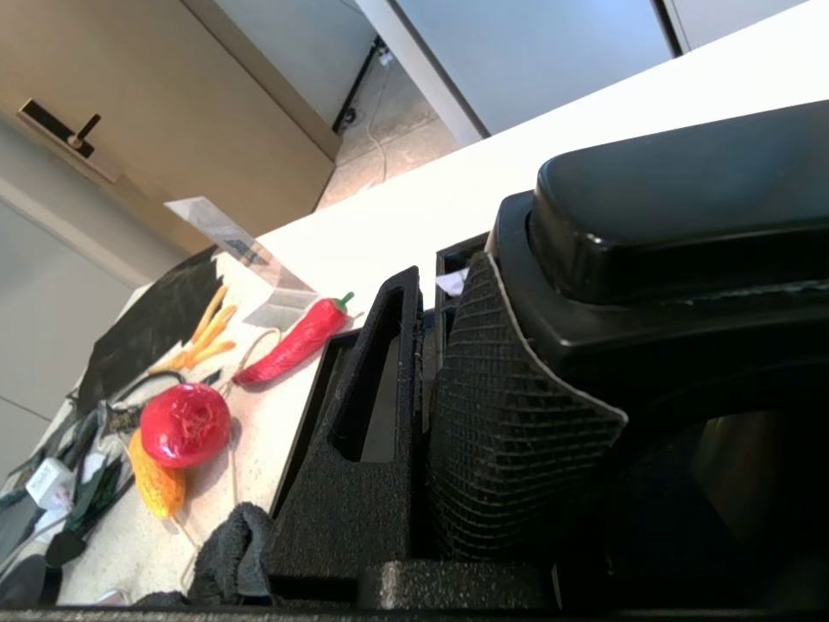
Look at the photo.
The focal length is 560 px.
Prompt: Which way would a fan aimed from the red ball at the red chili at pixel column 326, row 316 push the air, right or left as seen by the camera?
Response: right

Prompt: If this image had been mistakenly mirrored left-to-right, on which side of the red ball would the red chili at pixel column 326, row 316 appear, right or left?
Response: left

